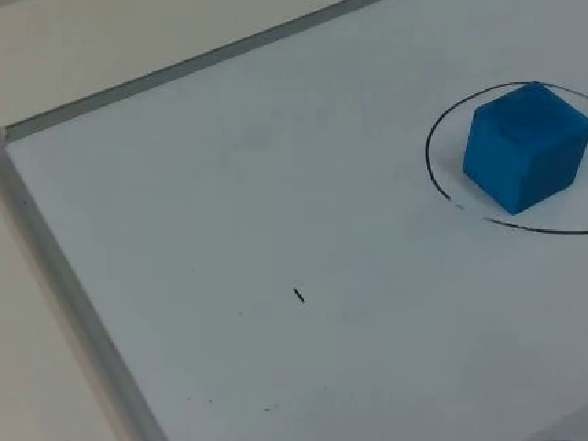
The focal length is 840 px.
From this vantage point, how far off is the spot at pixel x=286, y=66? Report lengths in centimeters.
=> 64.2 cm
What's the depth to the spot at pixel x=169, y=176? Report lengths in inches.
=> 22.1 in
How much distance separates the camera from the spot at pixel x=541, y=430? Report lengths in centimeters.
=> 42.4 cm
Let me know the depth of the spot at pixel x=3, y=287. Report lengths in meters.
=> 0.496 m
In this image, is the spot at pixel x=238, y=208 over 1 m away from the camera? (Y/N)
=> N
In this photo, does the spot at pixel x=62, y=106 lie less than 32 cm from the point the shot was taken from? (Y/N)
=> N
